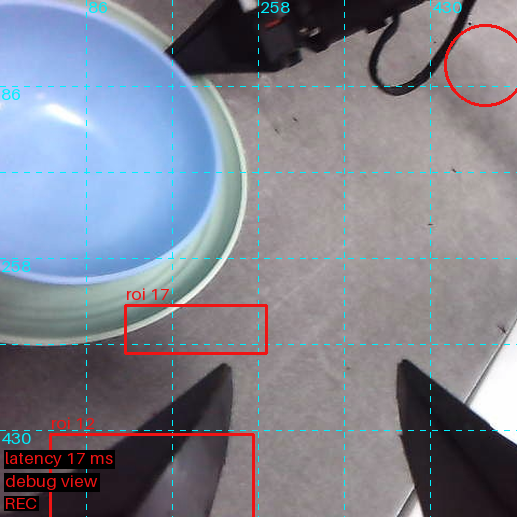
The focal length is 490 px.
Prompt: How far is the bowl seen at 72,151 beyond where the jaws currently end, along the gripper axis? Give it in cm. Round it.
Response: 18

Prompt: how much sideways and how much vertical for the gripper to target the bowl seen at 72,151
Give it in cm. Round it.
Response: left by 14, up by 3

